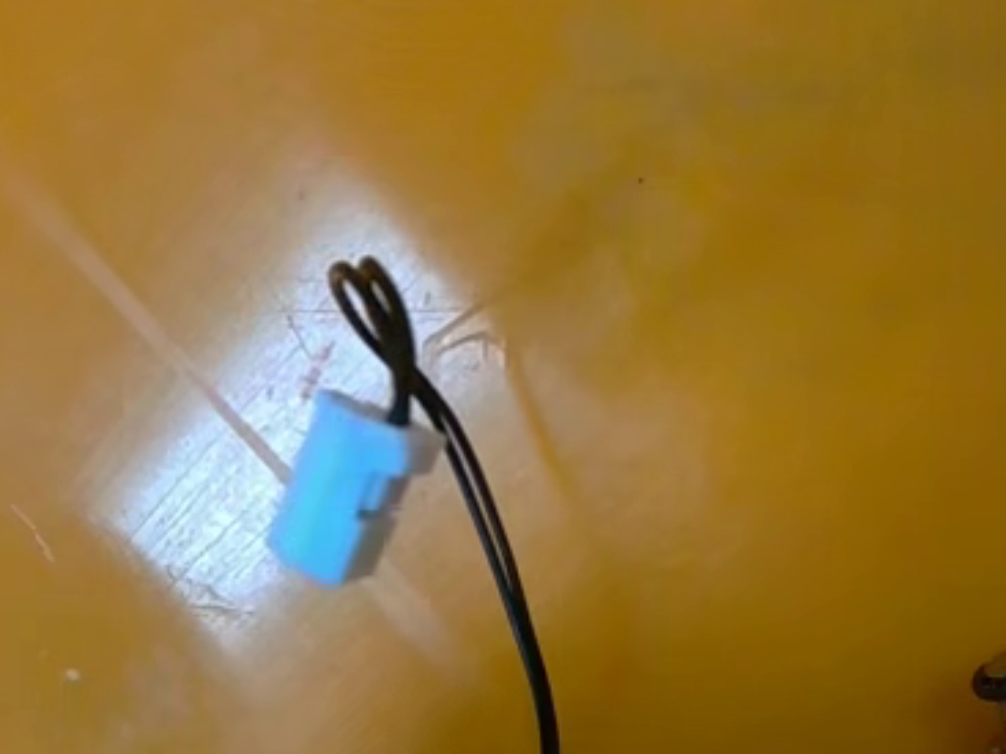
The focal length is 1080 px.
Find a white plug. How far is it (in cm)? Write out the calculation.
Pixel: (354, 486)
Edges: (290, 475), (393, 511)
Apparent span = √((393 - 290)² + (511 - 475)²) = 109 px
Physical span ≈ 1.0 cm
Depth = focal length · physical span / apparent span = 1080 · 1.0 / 109 = 9.9 cm
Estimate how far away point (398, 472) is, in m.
0.099
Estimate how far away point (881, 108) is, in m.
0.086
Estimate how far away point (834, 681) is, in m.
0.097
